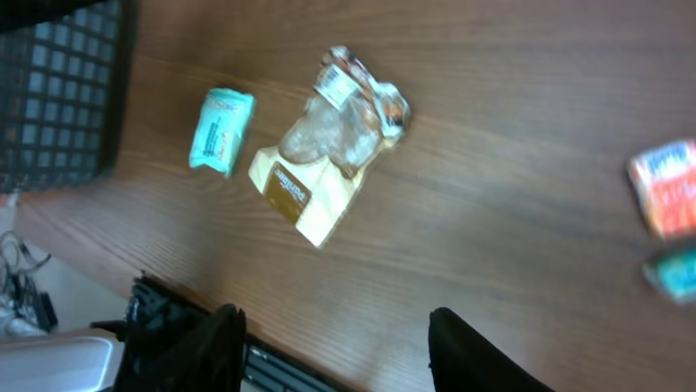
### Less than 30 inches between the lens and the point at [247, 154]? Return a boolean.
True

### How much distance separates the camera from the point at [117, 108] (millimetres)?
About 611 millimetres.

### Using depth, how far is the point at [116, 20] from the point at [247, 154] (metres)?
About 0.317 metres.

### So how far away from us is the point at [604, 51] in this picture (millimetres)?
About 356 millimetres.

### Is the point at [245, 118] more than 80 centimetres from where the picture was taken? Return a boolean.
False

